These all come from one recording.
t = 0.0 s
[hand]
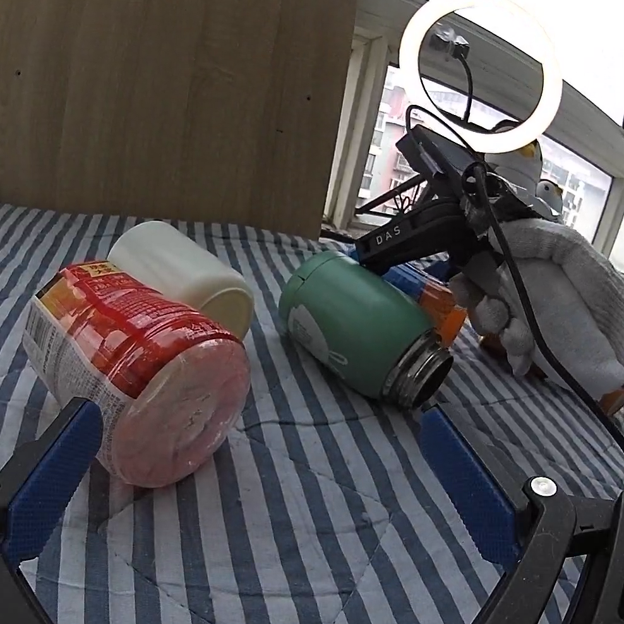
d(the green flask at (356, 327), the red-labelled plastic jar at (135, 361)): 6 inches
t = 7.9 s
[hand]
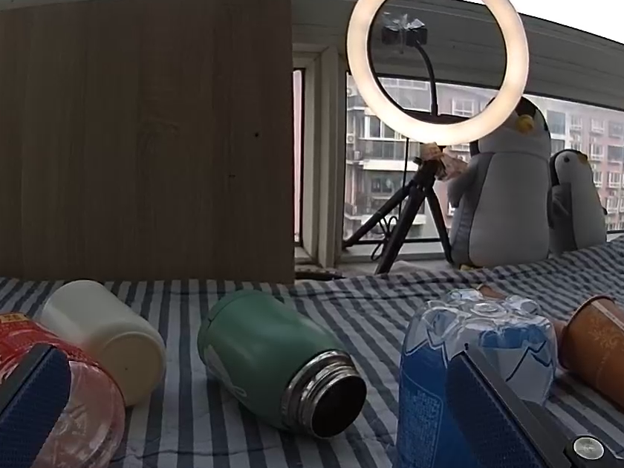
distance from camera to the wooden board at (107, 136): 23 inches
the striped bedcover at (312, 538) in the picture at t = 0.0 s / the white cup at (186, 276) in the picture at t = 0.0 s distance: 6 inches
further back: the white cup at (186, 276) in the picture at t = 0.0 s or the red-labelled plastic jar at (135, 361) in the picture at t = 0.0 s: the white cup
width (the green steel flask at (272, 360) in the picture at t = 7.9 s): 3 inches
